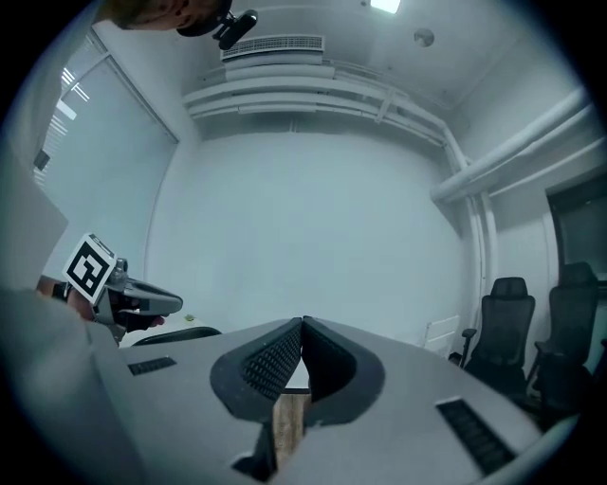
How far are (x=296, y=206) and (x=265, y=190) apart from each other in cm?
32.5

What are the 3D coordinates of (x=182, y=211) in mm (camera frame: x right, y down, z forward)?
(-1225, -354, 1170)

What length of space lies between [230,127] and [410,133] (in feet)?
7.89

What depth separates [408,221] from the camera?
1239 mm

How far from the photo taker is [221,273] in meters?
1.11

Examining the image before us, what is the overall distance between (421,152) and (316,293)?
2.24m

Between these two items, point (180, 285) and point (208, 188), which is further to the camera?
point (208, 188)

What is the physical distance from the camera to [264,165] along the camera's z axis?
4.121ft

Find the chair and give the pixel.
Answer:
(180, 334)

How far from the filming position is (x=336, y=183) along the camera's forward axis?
125.5cm

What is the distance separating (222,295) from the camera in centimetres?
108.9

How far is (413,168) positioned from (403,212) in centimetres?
67.7

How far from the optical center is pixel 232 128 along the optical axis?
4.322ft

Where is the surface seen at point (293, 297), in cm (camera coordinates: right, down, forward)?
(-8.3, 41.3, 111.0)

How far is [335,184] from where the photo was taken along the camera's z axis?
1253 millimetres

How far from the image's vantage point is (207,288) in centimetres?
108.8

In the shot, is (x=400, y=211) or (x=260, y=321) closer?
(x=260, y=321)
